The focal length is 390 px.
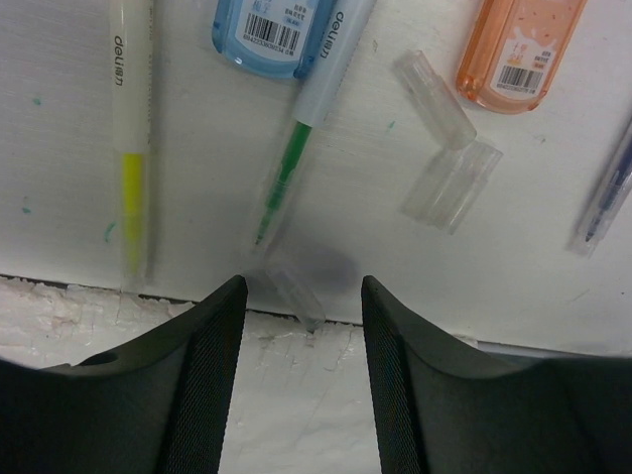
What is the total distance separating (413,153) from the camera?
0.133m

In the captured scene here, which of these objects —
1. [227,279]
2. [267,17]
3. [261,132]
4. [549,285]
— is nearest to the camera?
[267,17]

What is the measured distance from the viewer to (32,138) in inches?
4.45

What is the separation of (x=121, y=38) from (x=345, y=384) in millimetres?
162

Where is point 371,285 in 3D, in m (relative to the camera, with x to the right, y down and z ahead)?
(0.019, 0.017, 0.135)

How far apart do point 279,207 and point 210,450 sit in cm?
7.6

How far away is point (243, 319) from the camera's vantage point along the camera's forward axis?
14.1cm

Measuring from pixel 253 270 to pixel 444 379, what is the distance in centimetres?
9.8

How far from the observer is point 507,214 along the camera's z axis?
15.3cm

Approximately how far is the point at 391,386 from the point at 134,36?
0.110 meters

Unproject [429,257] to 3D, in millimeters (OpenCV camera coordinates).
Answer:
(46, 8, 158)

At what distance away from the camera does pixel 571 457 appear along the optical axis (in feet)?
0.116

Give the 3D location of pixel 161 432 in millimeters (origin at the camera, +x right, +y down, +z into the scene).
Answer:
(-29, 36, 72)

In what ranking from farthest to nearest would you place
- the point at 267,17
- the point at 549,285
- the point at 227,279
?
the point at 549,285, the point at 227,279, the point at 267,17

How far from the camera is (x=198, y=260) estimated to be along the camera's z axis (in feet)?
0.469

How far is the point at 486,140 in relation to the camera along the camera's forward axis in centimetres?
13.5

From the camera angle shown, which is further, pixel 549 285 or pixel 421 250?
pixel 549 285

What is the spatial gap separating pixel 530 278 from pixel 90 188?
178mm

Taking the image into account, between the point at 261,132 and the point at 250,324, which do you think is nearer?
the point at 261,132

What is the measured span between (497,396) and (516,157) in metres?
0.116

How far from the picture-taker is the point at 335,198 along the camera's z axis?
0.452ft

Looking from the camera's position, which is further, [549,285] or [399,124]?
[549,285]

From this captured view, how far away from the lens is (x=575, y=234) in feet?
0.537
